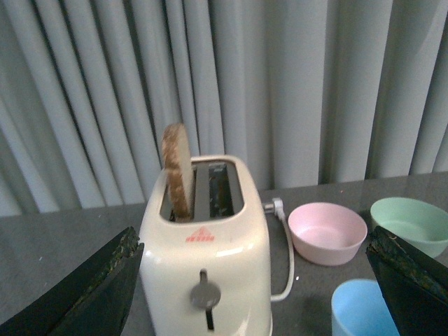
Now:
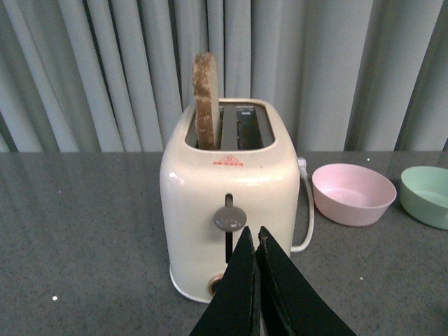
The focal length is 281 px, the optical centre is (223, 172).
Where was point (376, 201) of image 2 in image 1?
[350, 239]
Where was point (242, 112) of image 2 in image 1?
[214, 169]
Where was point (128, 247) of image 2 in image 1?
hidden
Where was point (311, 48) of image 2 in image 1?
[275, 95]
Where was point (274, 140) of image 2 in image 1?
[243, 204]
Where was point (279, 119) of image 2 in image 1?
[248, 175]
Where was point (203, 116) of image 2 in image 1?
[175, 188]
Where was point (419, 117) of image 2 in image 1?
[383, 147]
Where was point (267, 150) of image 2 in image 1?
[236, 218]
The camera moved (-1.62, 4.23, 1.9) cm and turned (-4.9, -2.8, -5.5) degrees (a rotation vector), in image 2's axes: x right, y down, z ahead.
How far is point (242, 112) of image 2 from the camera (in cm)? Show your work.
Match in image 1: (214, 169)
Lens distortion: small
With the camera's turn undone = (214, 169) rotated by (4.9, 2.8, 5.5) degrees = (229, 145)
Parallax in y = 145 - 112 = 33 px
Pixels from centre = 145 - 172 = -27 px
Depth = (focal length · move down - pixels from centre · move ahead) / parallax = (281 · 4.23 - (-27) · 1.9) / 33 = (1188.63 - (-51.3)) / 33 = 1239.93 / 33 = 37.6 cm
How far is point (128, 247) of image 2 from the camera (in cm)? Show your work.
Match in image 1: hidden, so can't triangulate
Depth by eye ≈ 36.8 cm
